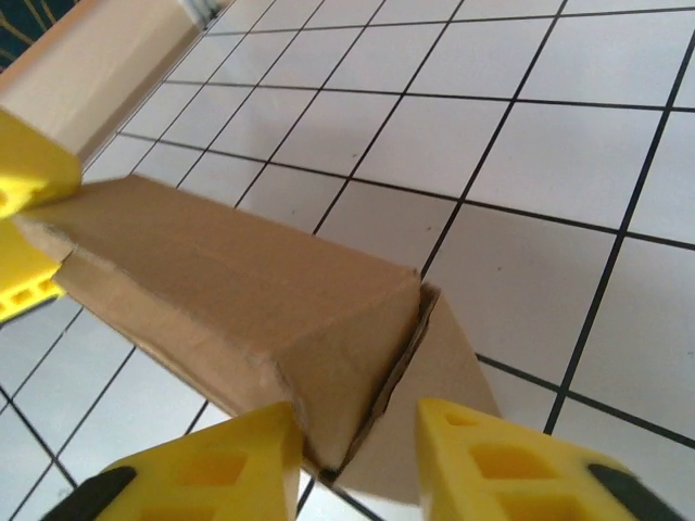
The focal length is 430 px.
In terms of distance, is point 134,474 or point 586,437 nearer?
point 134,474

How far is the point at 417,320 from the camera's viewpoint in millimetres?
108

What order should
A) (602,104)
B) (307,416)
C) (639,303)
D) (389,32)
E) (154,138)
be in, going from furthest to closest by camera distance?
1. (154,138)
2. (389,32)
3. (602,104)
4. (639,303)
5. (307,416)

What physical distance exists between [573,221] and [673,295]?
0.217ft

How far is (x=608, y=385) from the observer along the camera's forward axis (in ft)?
0.69

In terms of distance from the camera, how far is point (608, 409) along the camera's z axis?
204mm

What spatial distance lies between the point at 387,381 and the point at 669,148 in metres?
0.27

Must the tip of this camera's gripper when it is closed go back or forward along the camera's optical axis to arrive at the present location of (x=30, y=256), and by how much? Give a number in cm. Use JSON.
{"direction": "forward", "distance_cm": 8.2}

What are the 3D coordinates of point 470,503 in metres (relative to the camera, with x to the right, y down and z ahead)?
(0.016, 0.031, 0.055)

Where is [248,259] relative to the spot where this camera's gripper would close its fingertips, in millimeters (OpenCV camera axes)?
(-28, -36, 20)

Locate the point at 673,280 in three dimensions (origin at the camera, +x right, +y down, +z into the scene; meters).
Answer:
(0.171, 0.008, 0.222)

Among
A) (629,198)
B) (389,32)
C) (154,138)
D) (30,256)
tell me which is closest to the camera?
(30,256)

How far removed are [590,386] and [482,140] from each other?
19.0 cm

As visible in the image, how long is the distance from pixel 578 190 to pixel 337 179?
182 millimetres

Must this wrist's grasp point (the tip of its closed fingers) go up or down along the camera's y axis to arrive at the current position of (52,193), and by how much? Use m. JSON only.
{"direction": "up", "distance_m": 0.059}

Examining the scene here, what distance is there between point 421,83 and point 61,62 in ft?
1.73

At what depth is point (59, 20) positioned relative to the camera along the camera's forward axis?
582 mm

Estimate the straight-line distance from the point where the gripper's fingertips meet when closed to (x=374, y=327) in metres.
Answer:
0.02

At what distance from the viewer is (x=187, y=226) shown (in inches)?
5.14

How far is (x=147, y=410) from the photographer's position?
0.31 meters

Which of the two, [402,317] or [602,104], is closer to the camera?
[402,317]

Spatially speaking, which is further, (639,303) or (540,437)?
(639,303)

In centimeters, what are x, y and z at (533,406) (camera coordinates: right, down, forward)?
(9.5, 7.2, 21.8)

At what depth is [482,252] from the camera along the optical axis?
0.27 metres

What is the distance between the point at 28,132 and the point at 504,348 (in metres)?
0.23

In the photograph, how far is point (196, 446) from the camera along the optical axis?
2.80 inches

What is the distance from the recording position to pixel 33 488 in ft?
1.04
